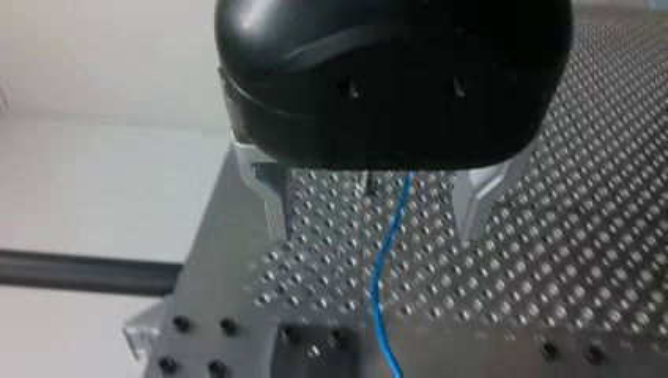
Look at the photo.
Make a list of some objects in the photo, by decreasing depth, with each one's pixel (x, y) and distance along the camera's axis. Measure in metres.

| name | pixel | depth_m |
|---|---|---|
| black metal tube | [60, 271] | 0.379 |
| black bolt | [594, 355] | 0.319 |
| black bolt | [227, 326] | 0.317 |
| black bolt | [549, 352] | 0.316 |
| black bolt | [180, 323] | 0.315 |
| black bolt | [289, 334] | 0.309 |
| black bolt | [337, 339] | 0.307 |

